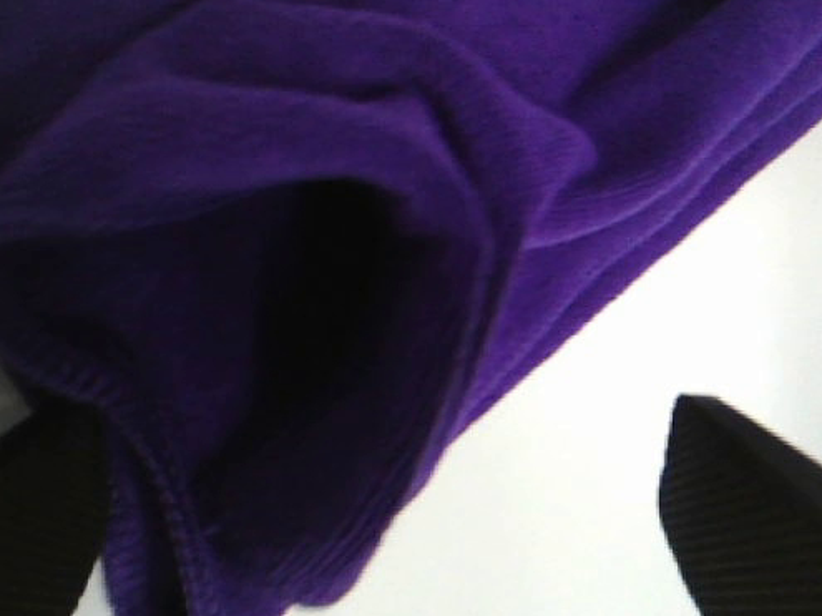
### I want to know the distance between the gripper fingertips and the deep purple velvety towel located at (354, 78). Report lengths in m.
about 0.059m

